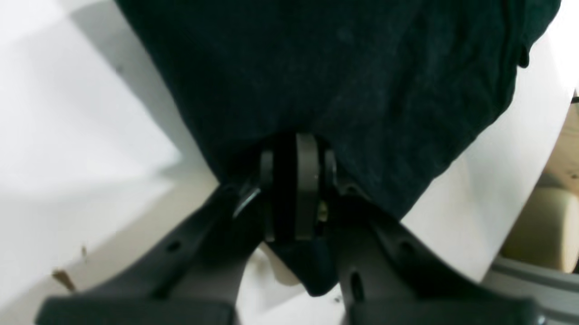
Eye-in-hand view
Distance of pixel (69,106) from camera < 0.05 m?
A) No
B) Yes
A
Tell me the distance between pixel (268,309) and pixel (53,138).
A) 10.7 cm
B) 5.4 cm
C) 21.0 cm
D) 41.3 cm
A
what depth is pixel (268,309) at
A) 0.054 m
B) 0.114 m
B
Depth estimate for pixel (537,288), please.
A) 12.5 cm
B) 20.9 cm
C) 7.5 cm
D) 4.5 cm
B
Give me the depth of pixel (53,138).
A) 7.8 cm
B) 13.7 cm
A
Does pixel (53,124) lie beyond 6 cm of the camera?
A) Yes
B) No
A
